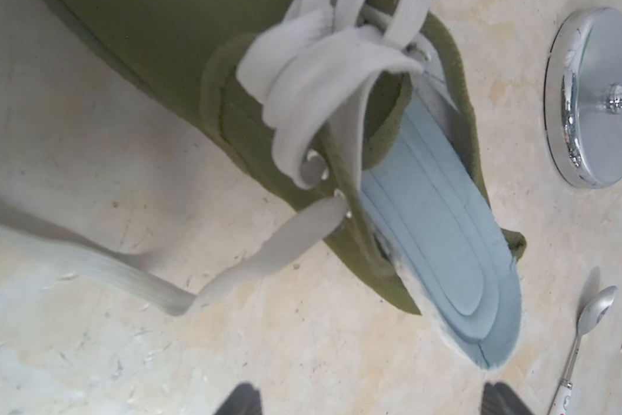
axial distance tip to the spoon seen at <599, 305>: 21.9 centimetres
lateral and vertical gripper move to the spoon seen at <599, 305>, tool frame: 22.9 centimetres to the right, 19.1 centimetres down
